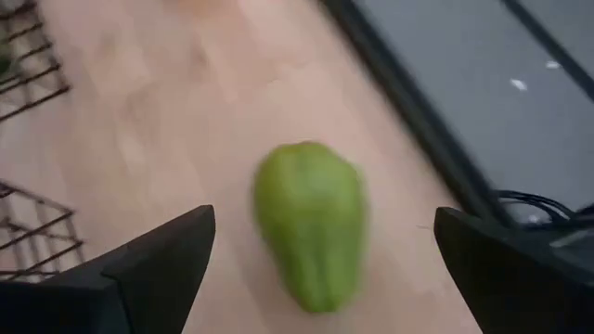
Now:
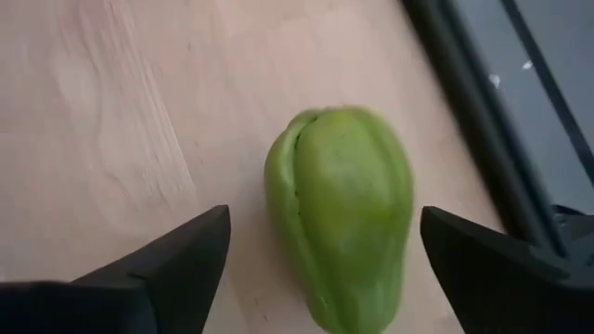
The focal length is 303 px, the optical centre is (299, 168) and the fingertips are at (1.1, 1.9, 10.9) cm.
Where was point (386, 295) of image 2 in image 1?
[343, 272]
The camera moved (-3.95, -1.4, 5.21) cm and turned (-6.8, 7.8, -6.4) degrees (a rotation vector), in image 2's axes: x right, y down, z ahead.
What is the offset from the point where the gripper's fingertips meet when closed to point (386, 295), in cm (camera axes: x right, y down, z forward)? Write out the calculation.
Same point in image 1: (343, 272)
Lens distortion: small
With the camera's turn undone = (343, 272) rotated by (6.8, -7.8, 6.4) degrees = (291, 234)
Parallax in x = 291 - 386 = -95 px
Pixels from centre = 291 - 299 = -8 px
Depth = (focal length · move right - pixels from centre · move ahead) / parallax = (303 · (-3.95) - (-8) · 5.21) / (-95) = (-1196.85 - (-41.68)) / (-95) = -1155.17 / (-95) = 12.2 cm
Right of the camera = (x - centre x) · depth / focal length = (386 - 299) · 12.2 / 303 = 3.5 cm
Down from the camera = (y - centre y) · depth / focal length = (295 - 168) · 12.2 / 303 = 5.1 cm
From the fingertips = (right, down, depth) - fingertips = (3.5, 5.1, 12.2) - (1.1, 1.9, 10.9) = (2.4, 3.2, 1.3) cm
Between the fingers? no
